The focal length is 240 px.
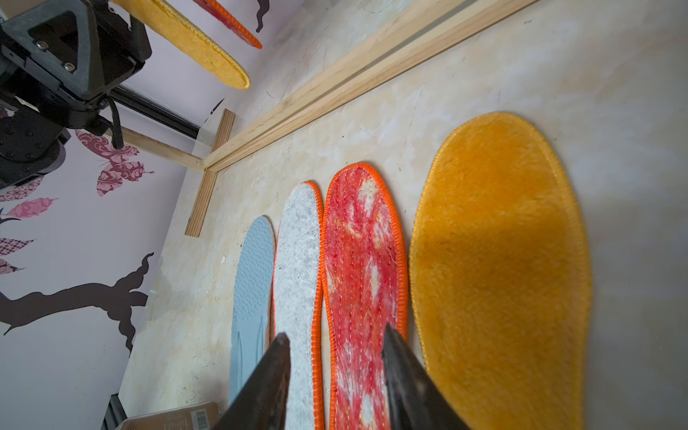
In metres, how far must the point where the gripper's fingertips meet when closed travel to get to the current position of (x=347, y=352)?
0.078

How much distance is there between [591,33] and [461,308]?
14.6 cm

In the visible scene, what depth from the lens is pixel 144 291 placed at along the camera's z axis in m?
0.685

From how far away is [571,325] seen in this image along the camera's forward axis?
0.314 ft

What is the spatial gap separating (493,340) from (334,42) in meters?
0.340

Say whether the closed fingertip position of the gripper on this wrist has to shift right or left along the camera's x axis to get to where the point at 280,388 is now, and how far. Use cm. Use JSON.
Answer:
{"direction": "left", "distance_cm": 1.9}

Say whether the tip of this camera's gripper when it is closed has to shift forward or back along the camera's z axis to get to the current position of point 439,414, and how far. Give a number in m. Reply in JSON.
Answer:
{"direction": "back", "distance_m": 0.037}

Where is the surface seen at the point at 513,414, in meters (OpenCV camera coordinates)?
(0.074, 0.080, 0.100)

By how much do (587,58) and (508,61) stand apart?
1.45 inches

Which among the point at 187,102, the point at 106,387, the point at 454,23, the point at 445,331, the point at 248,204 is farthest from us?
the point at 187,102

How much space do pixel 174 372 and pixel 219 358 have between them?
5.95 inches

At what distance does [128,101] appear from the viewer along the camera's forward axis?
726 mm

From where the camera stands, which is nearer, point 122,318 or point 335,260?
point 335,260

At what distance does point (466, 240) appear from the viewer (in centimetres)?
13.1

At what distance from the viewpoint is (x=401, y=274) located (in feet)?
0.493

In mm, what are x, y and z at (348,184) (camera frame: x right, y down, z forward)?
(11, -18, 207)

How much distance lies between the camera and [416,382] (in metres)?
0.068

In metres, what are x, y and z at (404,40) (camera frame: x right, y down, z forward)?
(0.053, -0.117, 0.182)

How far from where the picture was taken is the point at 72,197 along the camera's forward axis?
61.9cm

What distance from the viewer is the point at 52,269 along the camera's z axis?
572 millimetres

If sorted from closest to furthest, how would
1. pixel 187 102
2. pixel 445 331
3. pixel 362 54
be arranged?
pixel 445 331 < pixel 362 54 < pixel 187 102

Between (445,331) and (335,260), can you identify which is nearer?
(445,331)

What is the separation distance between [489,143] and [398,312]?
0.106 meters

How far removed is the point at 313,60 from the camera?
0.347 m

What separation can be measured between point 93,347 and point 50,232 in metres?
0.283

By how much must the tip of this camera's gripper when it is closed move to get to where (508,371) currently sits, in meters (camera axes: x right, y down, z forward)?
(0.075, 0.016, 0.009)

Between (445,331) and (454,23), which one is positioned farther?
(454,23)
